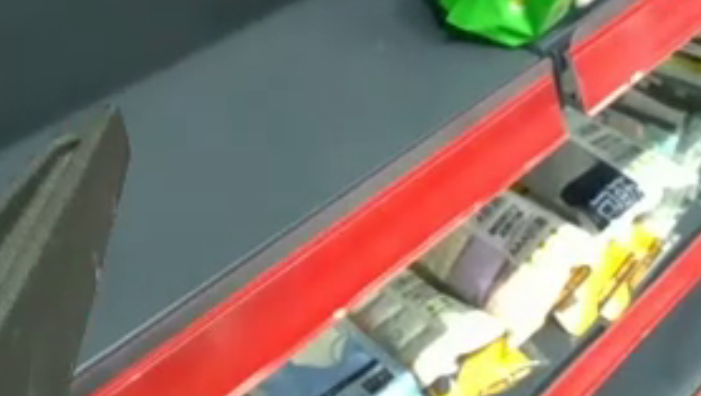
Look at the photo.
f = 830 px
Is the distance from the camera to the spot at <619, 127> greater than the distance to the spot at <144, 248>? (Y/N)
Y.
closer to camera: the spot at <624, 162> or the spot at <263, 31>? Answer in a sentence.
The spot at <263, 31> is nearer.
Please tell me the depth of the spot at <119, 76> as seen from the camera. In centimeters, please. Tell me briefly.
Estimated at 45.4 cm.
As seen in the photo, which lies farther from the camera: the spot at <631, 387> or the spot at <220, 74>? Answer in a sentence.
The more distant is the spot at <631, 387>.
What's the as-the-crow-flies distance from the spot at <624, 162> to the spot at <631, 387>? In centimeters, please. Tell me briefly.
About 49.1 cm.
